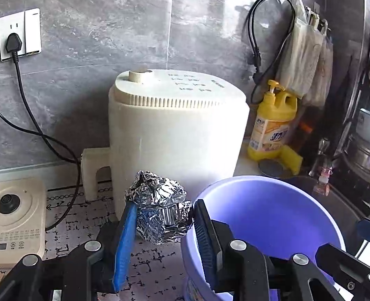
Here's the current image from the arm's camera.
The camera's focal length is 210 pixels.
Of pixel (104, 84) and the white appliance at (177, 142), which sits deeper in the scene? -> Pixel (104, 84).
If you measured straight from pixel (15, 249) to the white appliance at (177, 142) with a ruler, what would you get? -> 32.1 cm.
Which lies at the greater depth: the purple plastic bowl at (267, 204) or pixel (313, 95)? -> Pixel (313, 95).
What distance separates pixel (26, 216) from the camera? -> 30.4 cm.
please estimate depth for pixel (201, 122) -> 24.7 cm.
Camera distance of pixel (15, 249)? -> 24.1 cm.
If I'm looking through this camera, how far away is pixel (57, 191)? -> 41.5 cm.
Not the pixel distance, the real one: how far is pixel (104, 84) from the purple plastic bowl at (267, 204)? -> 36.7 cm.
